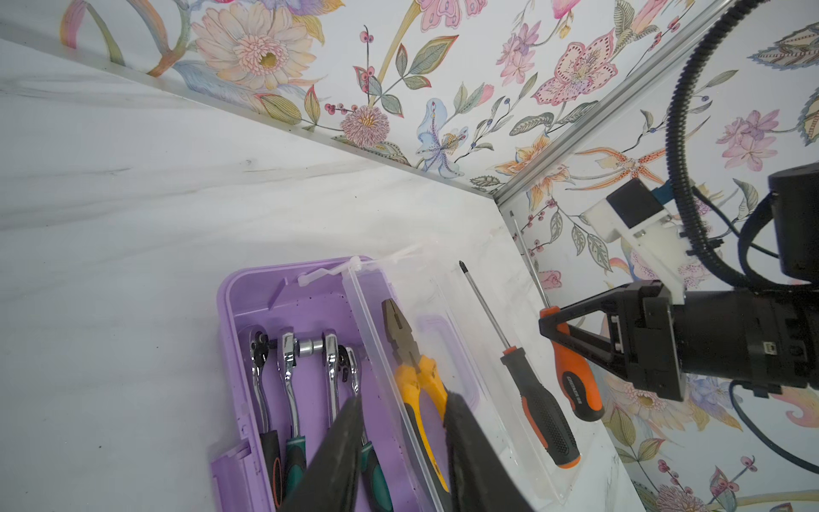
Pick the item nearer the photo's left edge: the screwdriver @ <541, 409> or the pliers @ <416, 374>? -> the pliers
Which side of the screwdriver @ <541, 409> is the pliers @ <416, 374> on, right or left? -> left
